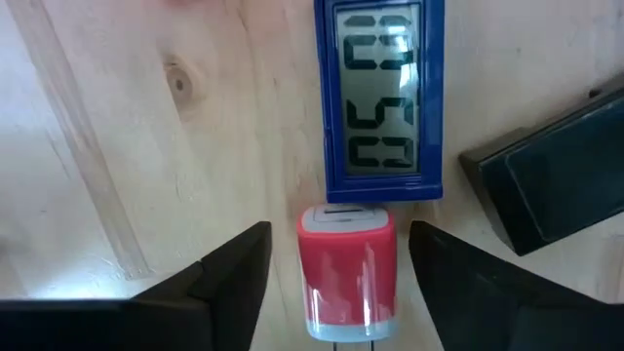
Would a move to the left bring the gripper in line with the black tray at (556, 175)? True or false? false
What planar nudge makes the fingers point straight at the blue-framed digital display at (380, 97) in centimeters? right 0.9 cm and up 4.6 cm
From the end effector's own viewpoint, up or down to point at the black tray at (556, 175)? up
